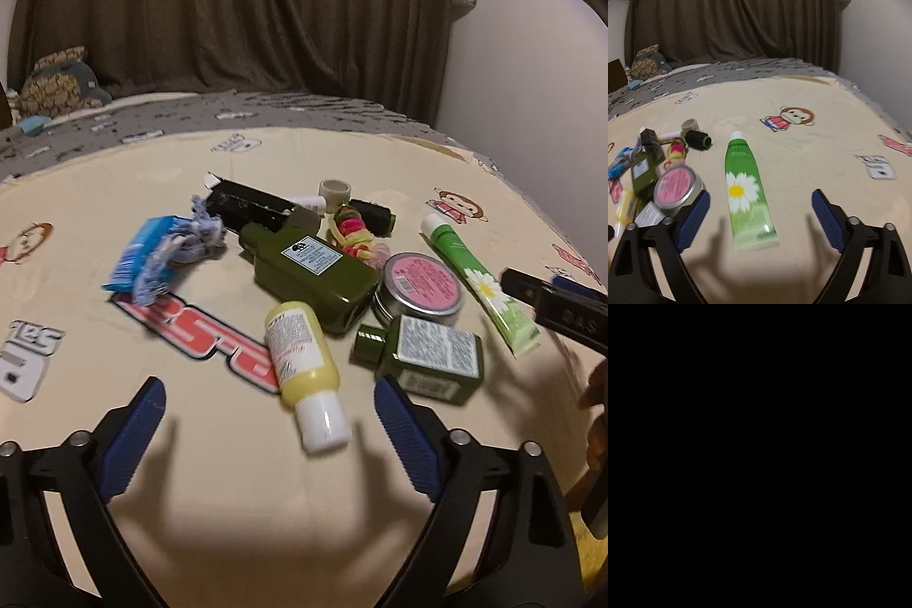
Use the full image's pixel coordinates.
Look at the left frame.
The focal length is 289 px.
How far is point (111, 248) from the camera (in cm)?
23.0
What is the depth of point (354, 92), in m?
1.25
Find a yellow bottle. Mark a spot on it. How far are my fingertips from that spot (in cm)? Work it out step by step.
Where the fingertips would meet: at (270, 376), depth ~ 13.1 cm
Yellow bottle: at (302, 360), depth ~ 13.7 cm
Forward = object depth - fingertip depth = 13.7 - 13.1 = 0.6 cm
Right of the fingertips ~ 1.5 cm
Down from the fingertips ~ -0.6 cm
Distance = sqrt(forward**2 + right**2 + down**2) = sqrt(0.6**2 + 1.5**2 + (-0.6)**2) = 1.7 cm
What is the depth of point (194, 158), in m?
0.37
